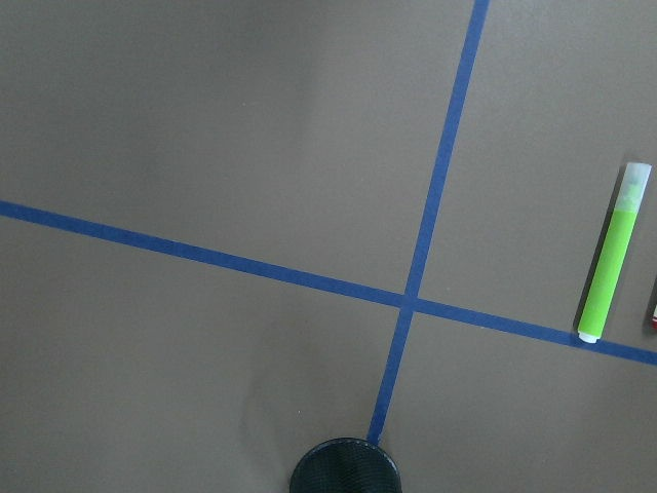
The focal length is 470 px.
What's the camera depth reading for point (46,279)? Tell me briefly.
=> Maybe 32.8 centimeters.
Any idea how far point (406,127) is from point (379,77)? Tell me briefly.
=> Straight line: 3.9 centimeters.
Judge whether point (126,66) lies more than 49 centimeters away from the camera. Return a boolean.
=> False
What depth would a depth sensor at the camera report for point (379,77)? Tell me briefly.
=> About 32.8 centimeters from the camera.
